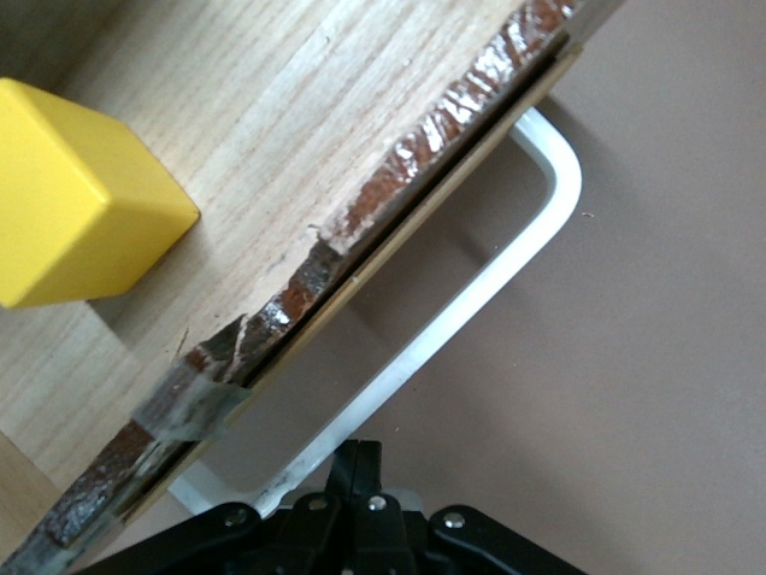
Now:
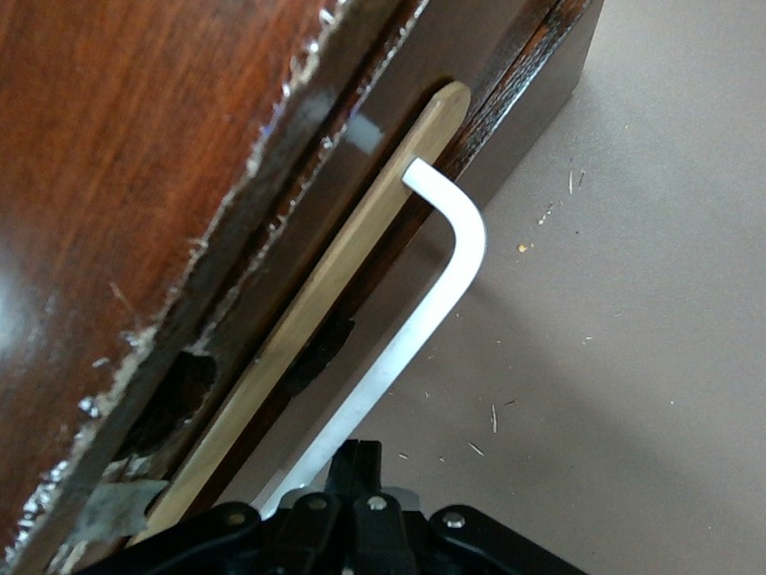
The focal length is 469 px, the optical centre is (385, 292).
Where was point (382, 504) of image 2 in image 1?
on the gripper
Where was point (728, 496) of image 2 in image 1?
[531, 334]
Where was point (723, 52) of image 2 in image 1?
out of view
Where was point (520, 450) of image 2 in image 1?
[361, 289]
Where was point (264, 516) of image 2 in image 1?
on the gripper
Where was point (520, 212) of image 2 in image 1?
hidden
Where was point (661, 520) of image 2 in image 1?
[476, 357]
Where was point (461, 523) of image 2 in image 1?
on the gripper
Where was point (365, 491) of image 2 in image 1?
on the gripper
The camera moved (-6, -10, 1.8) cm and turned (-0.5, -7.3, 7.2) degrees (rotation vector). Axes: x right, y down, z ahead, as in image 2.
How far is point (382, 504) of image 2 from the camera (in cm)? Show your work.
In image 1: it moves with the camera, so can't triangulate
Estimated depth ≈ 11.7 cm
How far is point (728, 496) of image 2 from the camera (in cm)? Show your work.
In image 1: (531, 334)
Lens distortion: small
Without the rotation = (531, 334) rotated by (0.5, 7.3, -7.2) degrees = (604, 308)
Shift in y = 308 - 496 = -188 px
Pixels from centre = 308 - 292 = 16 px
Depth = (focal length · move down - pixels from centre · move ahead) / shift = (469 · (-10) - 16 · 1.8) / (-188) = (-4690 - 28.8) / (-188) = -4718.8 / (-188) = 25.1 cm
